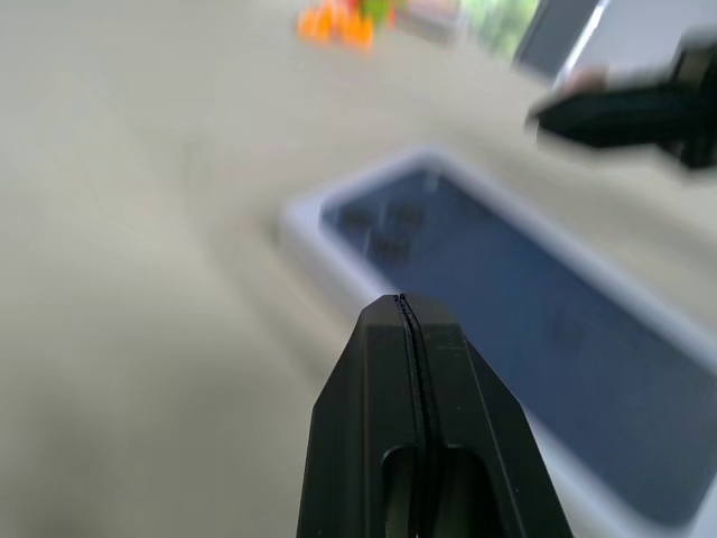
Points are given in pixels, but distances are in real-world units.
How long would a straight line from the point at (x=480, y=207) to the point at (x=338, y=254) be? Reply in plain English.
The vector from the point at (x=480, y=207) to the point at (x=338, y=254) has a length of 7.3 centimetres.

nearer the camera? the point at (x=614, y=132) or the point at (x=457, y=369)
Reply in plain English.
When the point at (x=614, y=132) and the point at (x=457, y=369) are compared by distance to the camera, the closer is the point at (x=457, y=369).

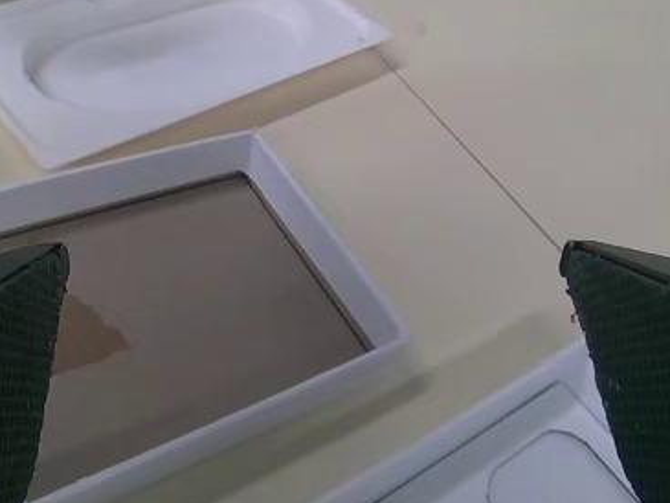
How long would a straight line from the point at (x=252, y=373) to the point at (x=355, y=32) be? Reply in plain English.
The vector from the point at (x=252, y=373) to the point at (x=355, y=32) has a length of 18.9 centimetres.

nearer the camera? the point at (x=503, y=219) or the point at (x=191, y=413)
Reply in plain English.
When the point at (x=503, y=219) and the point at (x=191, y=413) are compared by distance to the camera, the closer is the point at (x=191, y=413).

